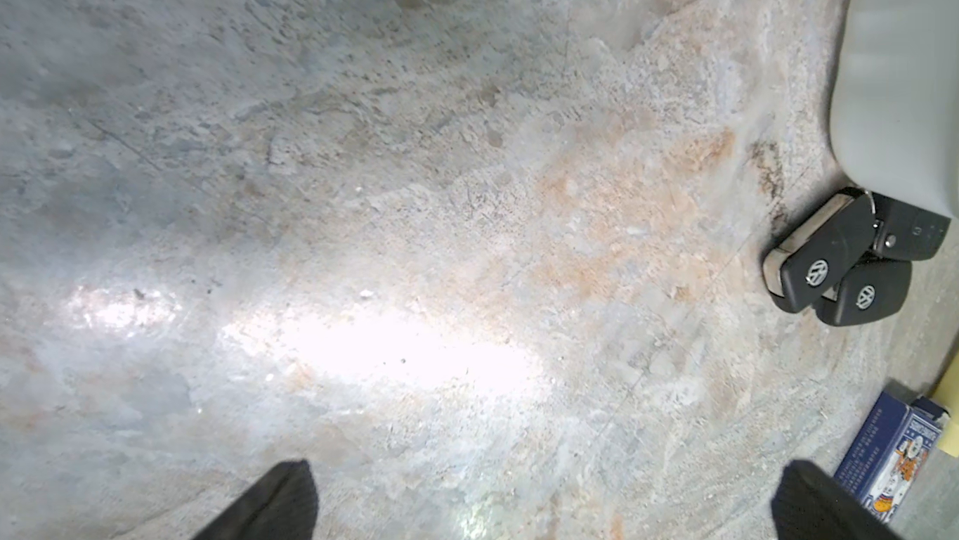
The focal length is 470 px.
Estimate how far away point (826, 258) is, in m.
0.220
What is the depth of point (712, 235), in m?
0.208
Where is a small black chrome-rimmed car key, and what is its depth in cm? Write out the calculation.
Pixel: (823, 249)
Endpoints: (772, 294), (873, 206)
Size in pixels = sqrt((873 - 772)^2 + (294 - 206)^2) = 134 px
Real size ≈ 6.5 cm
Distance = focal length * real size / size in pixels = 470 * 6.5 / 134 = 22.8 cm
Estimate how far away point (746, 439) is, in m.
0.261
